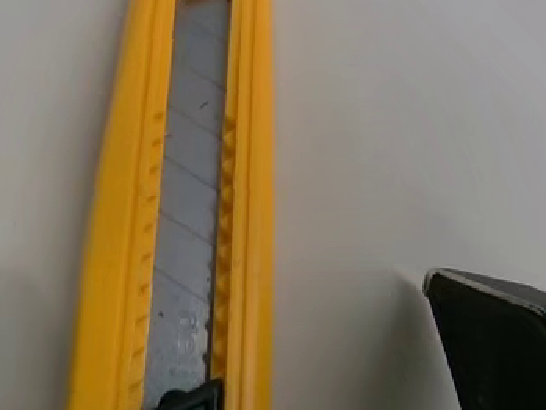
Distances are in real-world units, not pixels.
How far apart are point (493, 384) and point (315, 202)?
42 millimetres

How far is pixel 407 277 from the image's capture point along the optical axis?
4.07 inches

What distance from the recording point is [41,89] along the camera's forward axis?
0.110 metres

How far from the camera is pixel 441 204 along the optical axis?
0.110m

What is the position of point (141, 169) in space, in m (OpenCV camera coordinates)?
(-0.021, -0.006, 0.095)

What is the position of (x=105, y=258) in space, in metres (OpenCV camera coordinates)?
(-0.024, 0.008, 0.087)

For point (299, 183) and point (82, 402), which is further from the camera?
point (299, 183)

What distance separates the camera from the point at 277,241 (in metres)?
0.104

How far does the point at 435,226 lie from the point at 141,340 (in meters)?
0.054

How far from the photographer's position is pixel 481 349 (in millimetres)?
84

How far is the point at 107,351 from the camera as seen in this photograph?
0.079 meters

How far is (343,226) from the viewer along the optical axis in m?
0.107

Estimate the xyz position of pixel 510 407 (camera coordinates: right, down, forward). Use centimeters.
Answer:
(2.9, 2.5, 7.7)

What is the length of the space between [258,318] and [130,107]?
4.0 cm

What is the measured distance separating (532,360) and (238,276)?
0.039 meters

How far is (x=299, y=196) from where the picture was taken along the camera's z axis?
0.109 meters

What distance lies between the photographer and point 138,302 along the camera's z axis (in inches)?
3.33

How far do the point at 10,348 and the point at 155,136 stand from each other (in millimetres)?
40

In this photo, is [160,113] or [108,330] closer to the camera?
[108,330]

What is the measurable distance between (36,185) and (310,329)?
2.05 inches

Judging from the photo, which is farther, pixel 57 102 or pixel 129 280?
pixel 57 102
